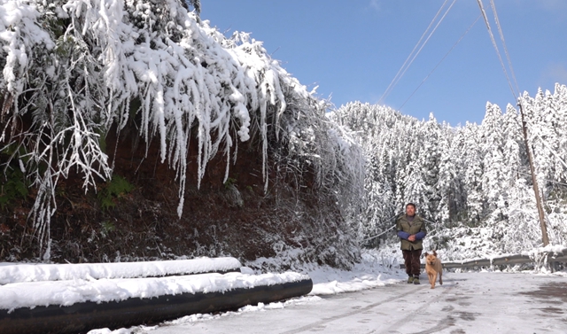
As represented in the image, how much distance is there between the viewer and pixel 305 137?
8711mm

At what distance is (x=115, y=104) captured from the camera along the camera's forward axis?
214 inches

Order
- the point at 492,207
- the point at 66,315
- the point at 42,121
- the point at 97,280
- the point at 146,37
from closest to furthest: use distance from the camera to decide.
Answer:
the point at 66,315 → the point at 97,280 → the point at 42,121 → the point at 146,37 → the point at 492,207

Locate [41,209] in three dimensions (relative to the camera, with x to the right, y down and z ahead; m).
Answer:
(-3.03, 0.53, 5.04)

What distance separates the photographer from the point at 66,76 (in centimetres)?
507

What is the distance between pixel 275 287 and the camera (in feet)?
15.5

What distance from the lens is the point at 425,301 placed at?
16.5 feet

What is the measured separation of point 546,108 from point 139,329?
87322 mm

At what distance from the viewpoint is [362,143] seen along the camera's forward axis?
14.1 m

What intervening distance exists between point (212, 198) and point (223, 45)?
334 centimetres

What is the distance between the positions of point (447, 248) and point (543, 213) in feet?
144

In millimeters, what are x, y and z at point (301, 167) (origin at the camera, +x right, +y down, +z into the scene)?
(405, 0, 8984)

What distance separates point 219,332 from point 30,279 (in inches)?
59.2

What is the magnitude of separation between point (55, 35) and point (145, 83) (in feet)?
4.09

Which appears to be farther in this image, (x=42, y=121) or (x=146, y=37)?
(x=146, y=37)

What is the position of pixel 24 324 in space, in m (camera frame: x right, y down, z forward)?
(-1.67, 1.02, 2.60)

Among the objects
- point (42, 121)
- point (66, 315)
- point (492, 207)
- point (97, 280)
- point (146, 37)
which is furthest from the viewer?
point (492, 207)

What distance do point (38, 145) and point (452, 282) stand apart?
8030mm

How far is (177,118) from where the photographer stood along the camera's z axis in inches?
233

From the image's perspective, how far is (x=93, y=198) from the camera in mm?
5719

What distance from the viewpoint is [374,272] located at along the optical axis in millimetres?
10352

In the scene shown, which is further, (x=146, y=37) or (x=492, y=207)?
(x=492, y=207)

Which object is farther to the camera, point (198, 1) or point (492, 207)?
point (492, 207)
